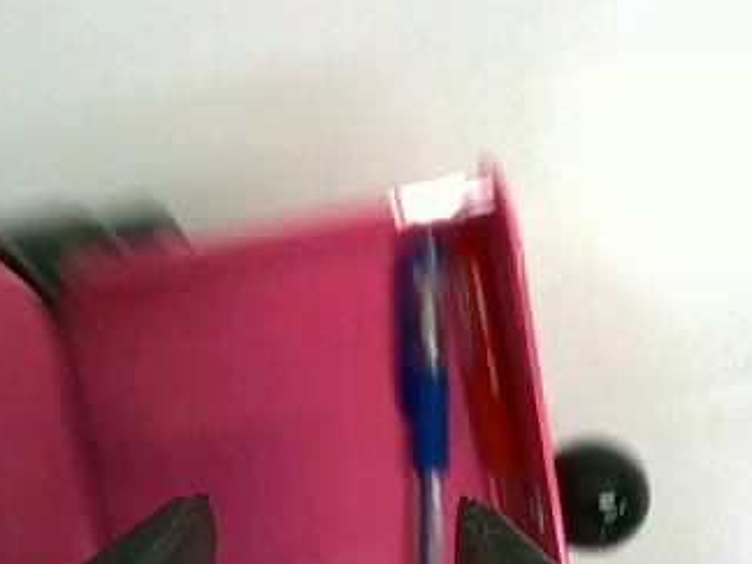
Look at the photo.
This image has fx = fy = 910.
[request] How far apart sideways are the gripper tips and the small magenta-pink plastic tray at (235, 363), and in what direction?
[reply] 2.8 cm to the left
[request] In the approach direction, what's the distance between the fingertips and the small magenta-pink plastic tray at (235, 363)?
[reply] 8.5 cm
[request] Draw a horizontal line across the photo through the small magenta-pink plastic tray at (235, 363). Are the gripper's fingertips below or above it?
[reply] below
